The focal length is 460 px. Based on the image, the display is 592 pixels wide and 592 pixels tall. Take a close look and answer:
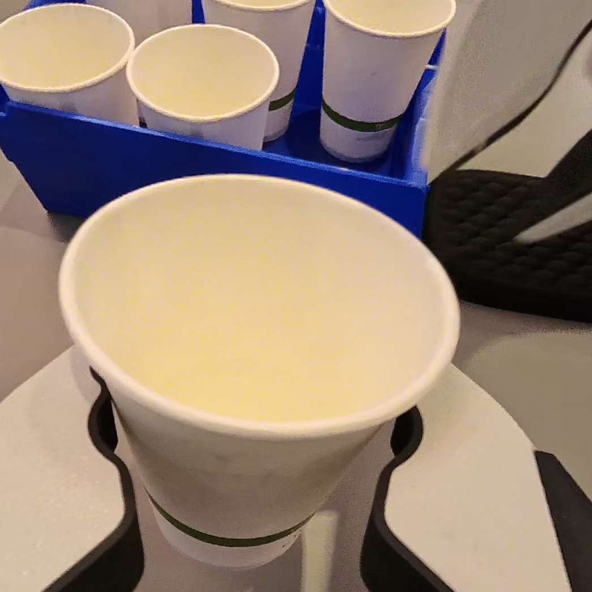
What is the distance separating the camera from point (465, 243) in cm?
35.9

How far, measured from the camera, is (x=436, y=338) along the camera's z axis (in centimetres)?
10.1

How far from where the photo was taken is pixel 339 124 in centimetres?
39.6

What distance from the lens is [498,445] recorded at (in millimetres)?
89

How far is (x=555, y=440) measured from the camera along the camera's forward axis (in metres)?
0.293

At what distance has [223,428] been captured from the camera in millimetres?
73

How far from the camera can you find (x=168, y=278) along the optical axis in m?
0.132

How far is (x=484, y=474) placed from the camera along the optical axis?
0.266 feet
